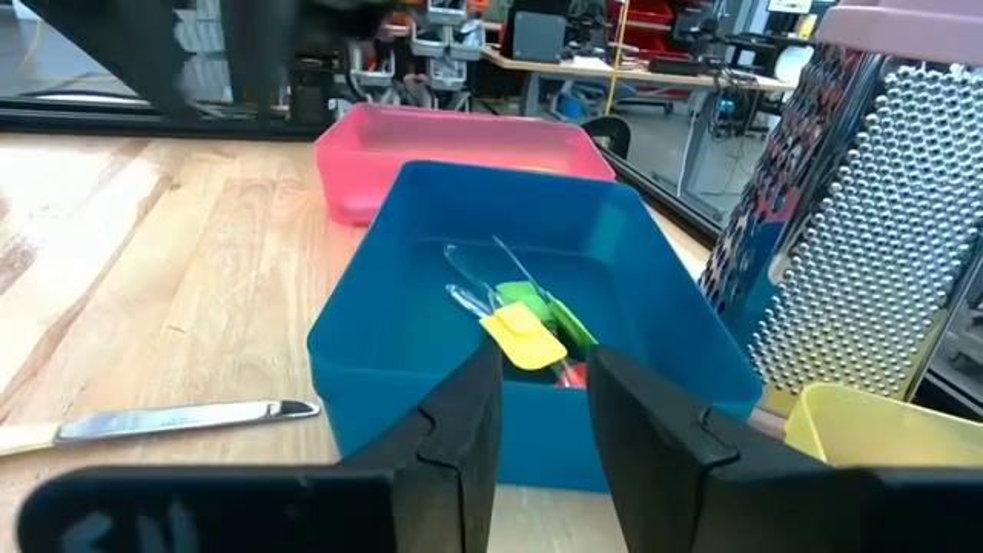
claw alignment to the pale-handled utensil at column 108, row 424: left: 0.19 m, then down: 0.09 m
claw alignment to the pale handle at column 25, row 440: left: 0.21 m, then down: 0.08 m
fingertip plane to the pale-handled utensil at column 108, row 424: 0.09 m
the grater at column 845, row 254 left/right of gripper: right
gap fingertips the blue tray at column 581, row 232: 0.33 m
the pale handle at column 25, row 440 forward distance from tips along the gripper's axis: 0.08 m
viewer distance to the grater at column 845, row 254: 0.22 m
